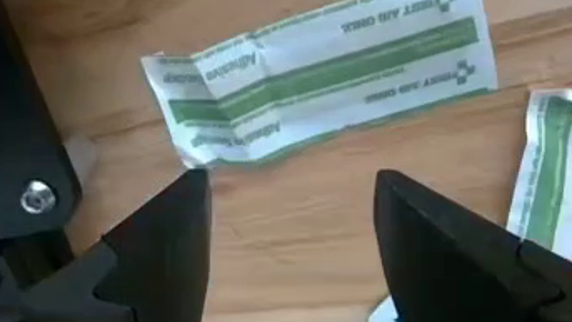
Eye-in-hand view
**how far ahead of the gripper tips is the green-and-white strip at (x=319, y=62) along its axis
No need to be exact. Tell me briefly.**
Approx. 3 cm.

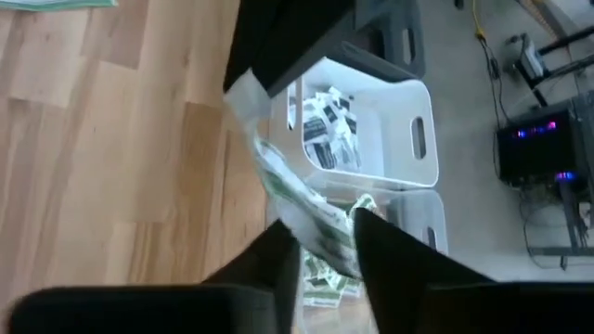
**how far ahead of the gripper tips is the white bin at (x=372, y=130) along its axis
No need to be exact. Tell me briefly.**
Approx. 32 cm.

